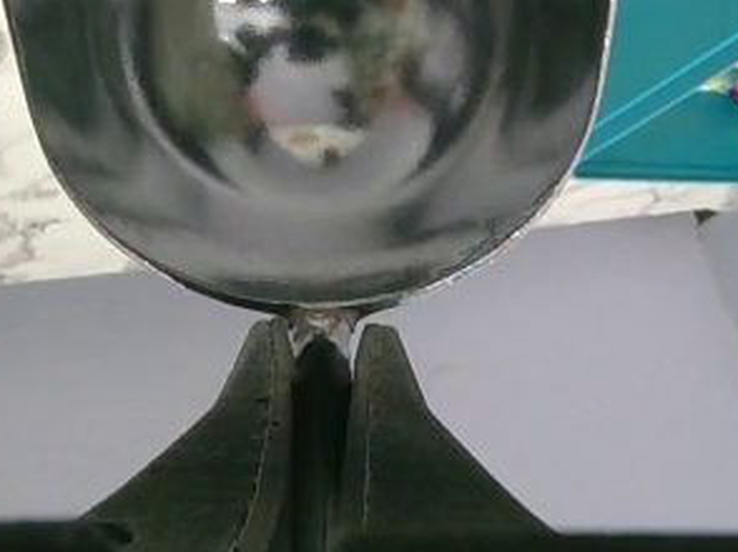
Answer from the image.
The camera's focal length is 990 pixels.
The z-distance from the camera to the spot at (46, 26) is 9 centimeters.
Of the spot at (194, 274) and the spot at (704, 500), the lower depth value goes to the spot at (194, 274).
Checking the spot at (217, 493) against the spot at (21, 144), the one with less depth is the spot at (217, 493).
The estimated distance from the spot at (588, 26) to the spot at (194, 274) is 5 centimeters.
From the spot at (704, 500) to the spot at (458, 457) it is 68 centimeters.
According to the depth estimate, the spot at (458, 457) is 9 centimeters from the camera.
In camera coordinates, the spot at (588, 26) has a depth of 9 centimeters.
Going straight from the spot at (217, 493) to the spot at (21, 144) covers 33 centimeters.
